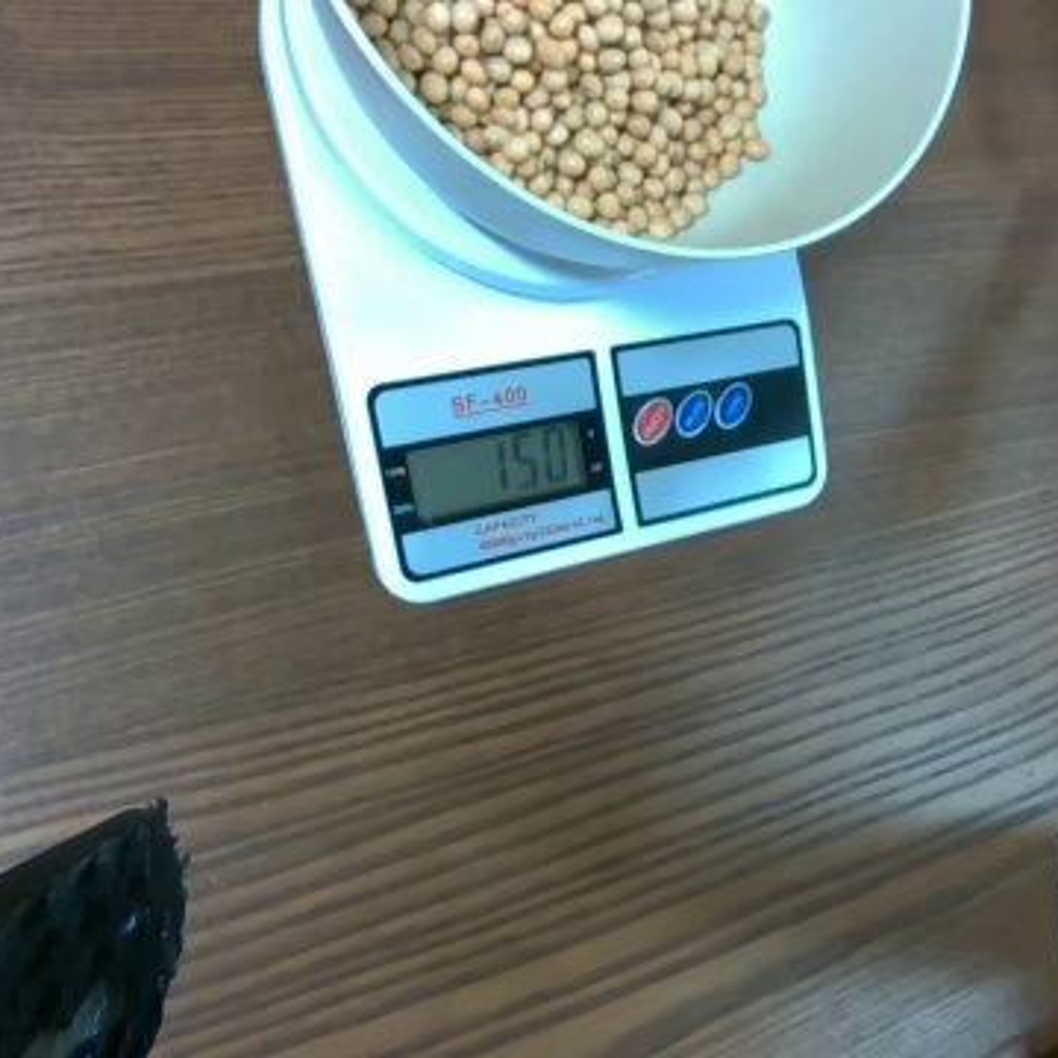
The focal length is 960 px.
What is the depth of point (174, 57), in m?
0.258
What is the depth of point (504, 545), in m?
0.277
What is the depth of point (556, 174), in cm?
24.8
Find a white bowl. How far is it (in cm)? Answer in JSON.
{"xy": [862, 60], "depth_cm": 26.0}
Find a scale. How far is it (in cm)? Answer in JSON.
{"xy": [580, 401], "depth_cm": 28.2}
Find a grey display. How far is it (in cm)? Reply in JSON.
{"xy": [509, 468], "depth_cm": 27.6}
